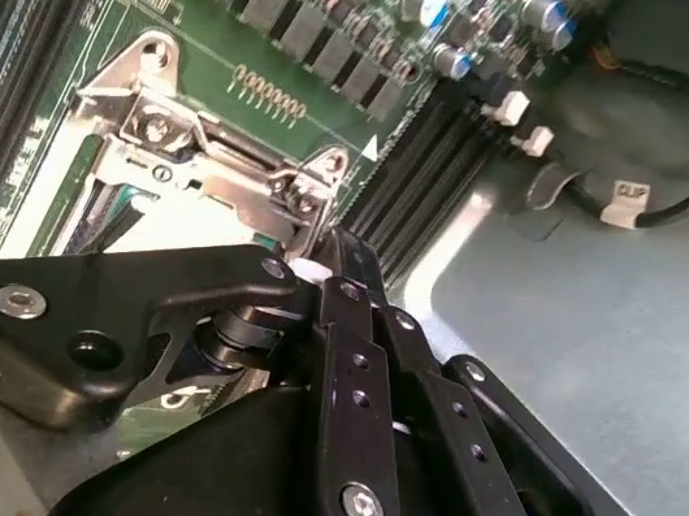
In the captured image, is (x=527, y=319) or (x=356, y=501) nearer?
(x=356, y=501)

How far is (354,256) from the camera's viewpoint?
0.473ft

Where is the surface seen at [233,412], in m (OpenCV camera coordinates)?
(-0.016, 0.023, 0.075)

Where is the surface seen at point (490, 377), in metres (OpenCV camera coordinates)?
(0.033, 0.027, 0.118)

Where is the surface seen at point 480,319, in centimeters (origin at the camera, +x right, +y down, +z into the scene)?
(4.7, 2.1, 17.9)

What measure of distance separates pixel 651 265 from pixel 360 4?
10.8 centimetres

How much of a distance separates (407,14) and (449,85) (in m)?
0.025

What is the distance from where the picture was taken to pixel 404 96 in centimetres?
14.6

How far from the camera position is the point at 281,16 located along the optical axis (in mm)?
110

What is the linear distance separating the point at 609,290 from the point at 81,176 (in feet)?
0.481

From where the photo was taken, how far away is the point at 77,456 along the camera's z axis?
62 mm

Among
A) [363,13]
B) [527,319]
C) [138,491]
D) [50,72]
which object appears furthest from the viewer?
[527,319]

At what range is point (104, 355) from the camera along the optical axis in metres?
0.070

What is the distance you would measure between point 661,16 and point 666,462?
0.130 m

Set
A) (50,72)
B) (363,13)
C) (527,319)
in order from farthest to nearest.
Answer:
(527,319) > (363,13) > (50,72)

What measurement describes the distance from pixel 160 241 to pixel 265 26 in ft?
0.181

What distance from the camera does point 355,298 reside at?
0.396ft

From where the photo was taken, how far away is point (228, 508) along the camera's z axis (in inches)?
2.34

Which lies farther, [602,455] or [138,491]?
[602,455]

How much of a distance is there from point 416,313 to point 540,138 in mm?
74

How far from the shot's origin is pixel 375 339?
0.116 meters

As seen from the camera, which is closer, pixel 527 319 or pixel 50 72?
pixel 50 72

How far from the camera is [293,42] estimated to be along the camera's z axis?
11.5cm
